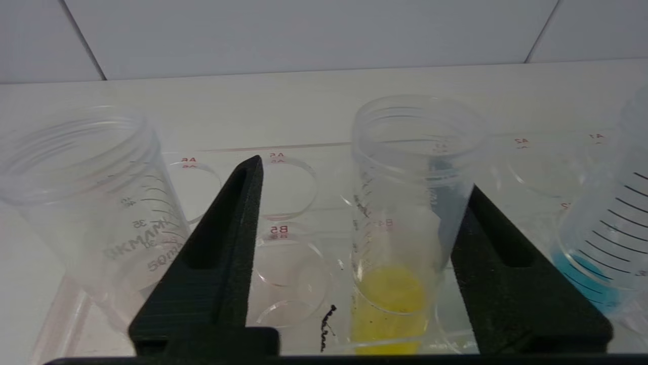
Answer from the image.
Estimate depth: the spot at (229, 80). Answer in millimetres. Approximately 288 millimetres.
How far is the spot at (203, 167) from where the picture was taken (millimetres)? Approximately 229 millimetres.
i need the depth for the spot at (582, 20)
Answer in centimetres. Approximately 28.2 centimetres.
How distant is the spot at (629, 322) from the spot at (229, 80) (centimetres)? Approximately 31.2 centimetres.
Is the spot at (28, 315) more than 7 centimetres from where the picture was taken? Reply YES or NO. YES.
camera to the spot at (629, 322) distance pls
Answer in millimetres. Approximately 166 millimetres.
